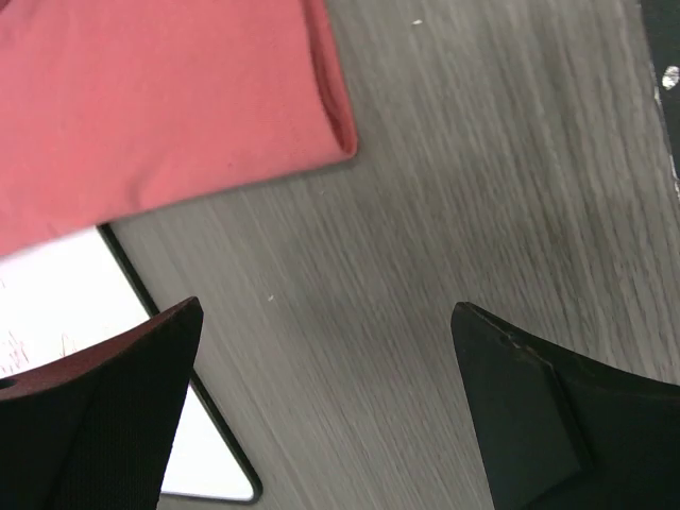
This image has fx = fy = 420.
Input: tool tip to the white board near (x=67, y=282), distance please
(1) 9.8 in (2) 4.9 in
Output: 1
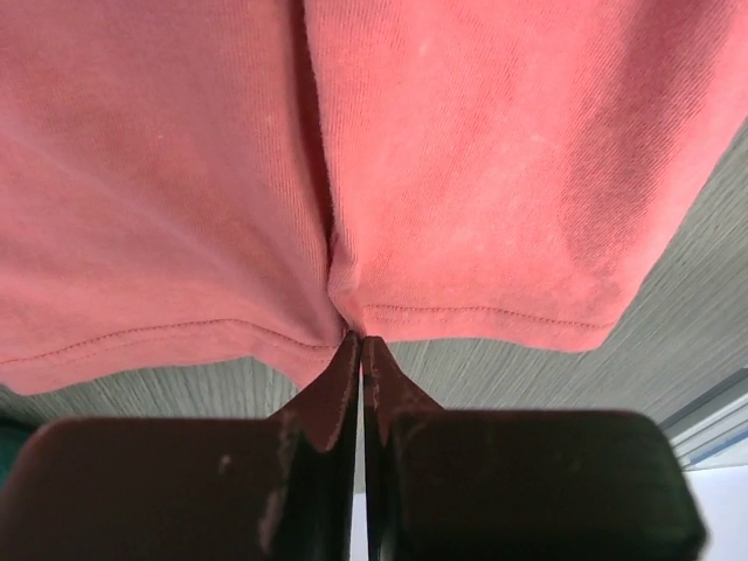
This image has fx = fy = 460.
Input: tool tip to the salmon t-shirt near (x=240, y=178), distance please
(1) 5.0 in (2) 2.6 in
Output: 2
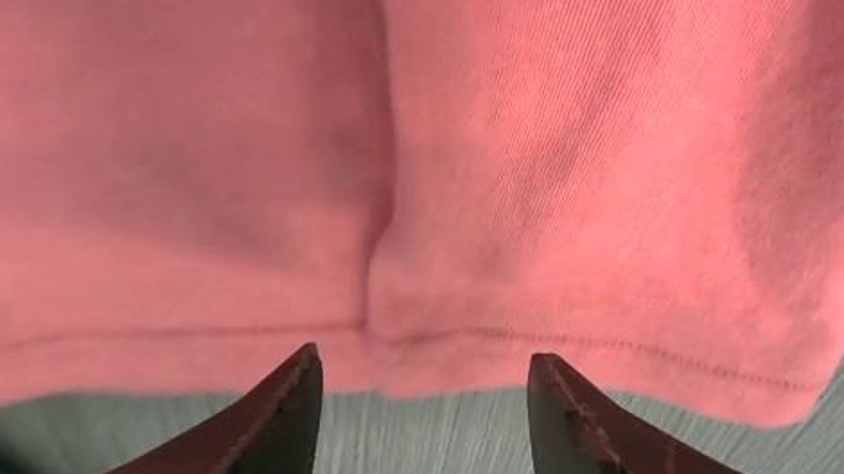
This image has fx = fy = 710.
Input: tool tip to the salmon t-shirt near (x=439, y=112), distance please
(1) 3.6 in (2) 1.2 in (3) 2.1 in (4) 6.2 in
Output: 3
